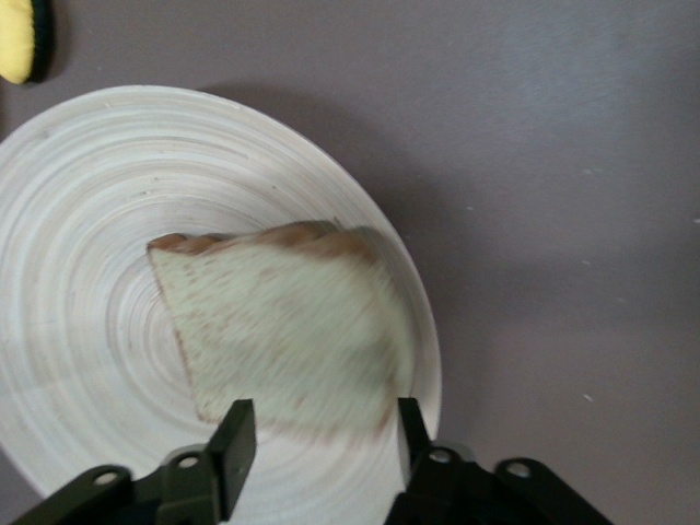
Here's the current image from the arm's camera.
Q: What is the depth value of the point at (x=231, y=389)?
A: It's about 227 millimeters away.
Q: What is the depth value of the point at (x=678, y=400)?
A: It's about 230 millimeters away.
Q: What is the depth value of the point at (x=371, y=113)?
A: It's about 226 millimeters away.
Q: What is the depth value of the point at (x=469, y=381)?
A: It's about 252 millimeters away.
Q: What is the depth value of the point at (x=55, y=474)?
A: It's about 293 millimeters away.
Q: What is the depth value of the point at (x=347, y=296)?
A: It's about 199 millimeters away.
